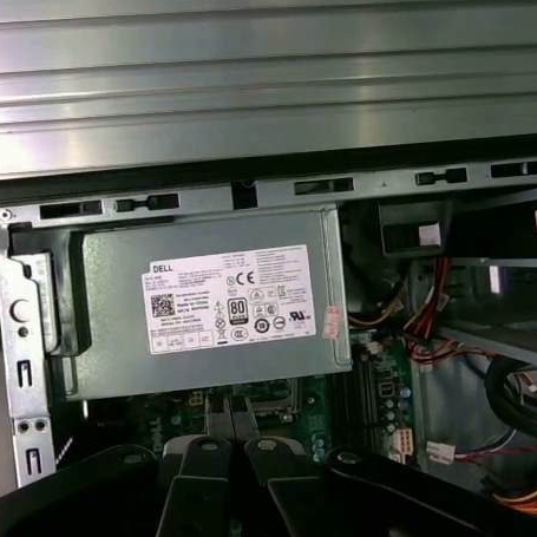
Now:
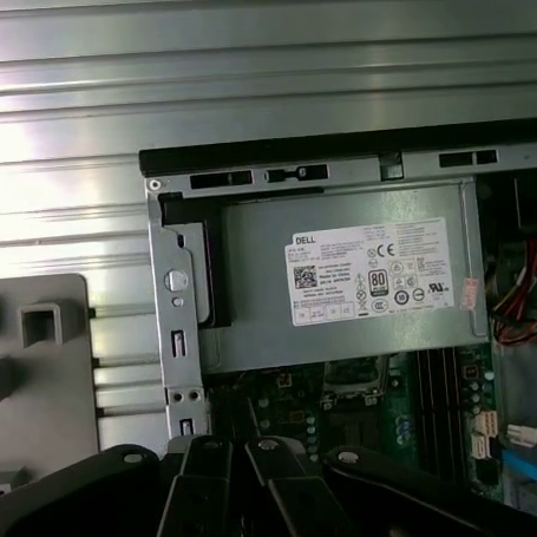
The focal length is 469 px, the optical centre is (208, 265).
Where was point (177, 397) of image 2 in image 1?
[24, 426]
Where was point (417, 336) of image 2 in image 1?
[278, 365]
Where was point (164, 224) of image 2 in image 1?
[11, 255]
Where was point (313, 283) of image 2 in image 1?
[170, 312]
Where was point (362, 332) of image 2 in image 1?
[222, 360]
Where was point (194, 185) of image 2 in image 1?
[43, 215]
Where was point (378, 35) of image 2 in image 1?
[297, 51]
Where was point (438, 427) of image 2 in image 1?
[354, 445]
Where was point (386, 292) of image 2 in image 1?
[246, 320]
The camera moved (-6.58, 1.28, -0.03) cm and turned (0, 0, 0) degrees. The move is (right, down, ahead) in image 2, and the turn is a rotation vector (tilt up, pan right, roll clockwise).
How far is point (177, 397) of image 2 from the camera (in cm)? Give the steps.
Same point in image 1: (24, 426)
Lens distortion: small
With the camera's turn undone = (24, 426) rotated by (0, 0, 0) degrees = (24, 426)
Disparity in x = 24 - 177 = -153 px
Pixels from centre = 24 - 208 = -184 px
Depth = (focal length · move right - pixels from centre · move ahead) / disparity = (469 · (-6.58) - (-184) · (-0.03)) / (-153) = (-3086.02 - 5.52) / (-153) = -3091.54 / (-153) = 20.2 cm
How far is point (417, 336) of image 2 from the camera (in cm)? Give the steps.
Same point in image 1: (278, 365)
Lens distortion: small
With the camera's turn undone = (278, 365) rotated by (0, 0, 0) degrees = (278, 365)
Disparity in x = 278 - 417 = -139 px
Pixels from centre = 278 - 208 = 70 px
Depth = (focal length · move right - pixels from centre · move ahead) / disparity = (469 · (-6.58) - 70 · (-0.03)) / (-139) = (-3086.02 - (-2.1)) / (-139) = -3083.92 / (-139) = 22.2 cm
